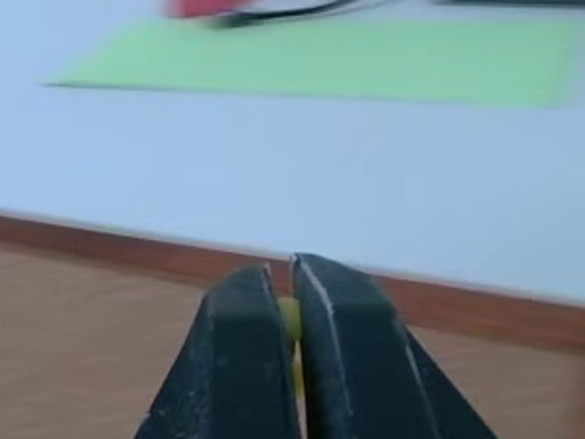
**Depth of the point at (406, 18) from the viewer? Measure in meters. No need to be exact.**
Roughly 0.46 m from the viewpoint.

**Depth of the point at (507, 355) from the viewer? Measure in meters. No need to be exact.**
Roughly 0.22 m from the viewpoint.

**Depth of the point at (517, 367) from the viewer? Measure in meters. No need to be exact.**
Roughly 0.22 m from the viewpoint.

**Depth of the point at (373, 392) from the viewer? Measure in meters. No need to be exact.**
Roughly 0.07 m from the viewpoint.

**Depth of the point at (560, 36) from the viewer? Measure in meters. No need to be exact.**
Roughly 0.41 m from the viewpoint.

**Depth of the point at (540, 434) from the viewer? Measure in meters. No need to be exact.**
Roughly 0.20 m from the viewpoint.

